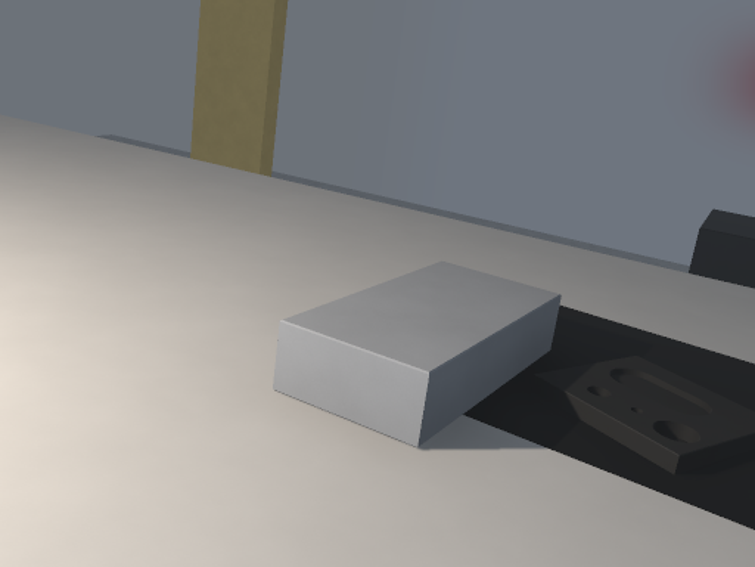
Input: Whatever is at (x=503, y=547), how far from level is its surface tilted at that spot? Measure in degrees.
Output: 0°.
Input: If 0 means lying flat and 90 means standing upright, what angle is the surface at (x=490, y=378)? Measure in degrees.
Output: 90°.
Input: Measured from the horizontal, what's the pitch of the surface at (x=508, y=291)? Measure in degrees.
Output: 0°.
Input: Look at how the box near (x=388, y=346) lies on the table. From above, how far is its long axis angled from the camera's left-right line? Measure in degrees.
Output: 59°.
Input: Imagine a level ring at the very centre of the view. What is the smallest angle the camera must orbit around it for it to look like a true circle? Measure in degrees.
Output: 73°.
